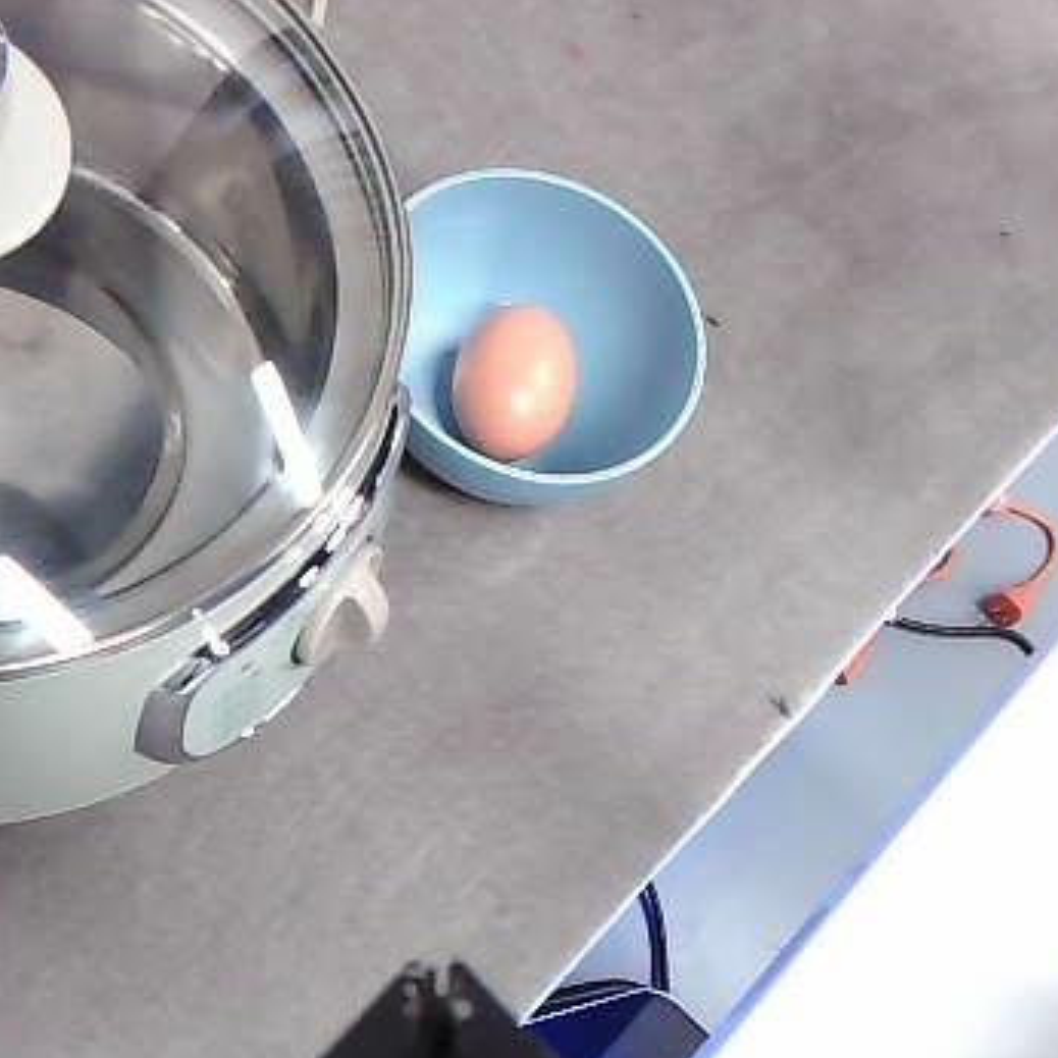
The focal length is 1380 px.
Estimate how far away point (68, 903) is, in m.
0.425
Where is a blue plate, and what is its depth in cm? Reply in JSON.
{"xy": [496, 236], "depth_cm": 49.2}
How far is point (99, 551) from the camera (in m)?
0.405
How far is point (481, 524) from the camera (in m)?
0.498
